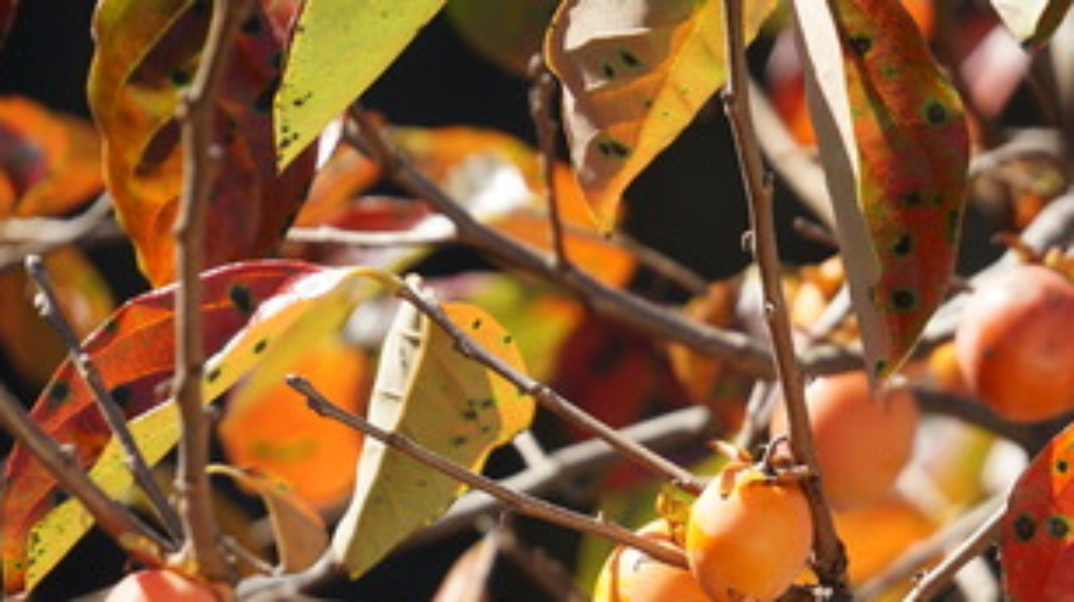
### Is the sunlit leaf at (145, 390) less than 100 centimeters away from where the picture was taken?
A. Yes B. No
A

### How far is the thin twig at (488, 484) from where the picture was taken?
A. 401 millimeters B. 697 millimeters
B

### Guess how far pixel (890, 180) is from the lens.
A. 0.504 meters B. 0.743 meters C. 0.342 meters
B

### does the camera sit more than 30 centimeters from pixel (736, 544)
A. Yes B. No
A

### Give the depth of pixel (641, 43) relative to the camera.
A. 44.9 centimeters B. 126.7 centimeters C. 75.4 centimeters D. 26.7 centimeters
C

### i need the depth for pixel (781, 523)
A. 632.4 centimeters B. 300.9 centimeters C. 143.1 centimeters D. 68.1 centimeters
D

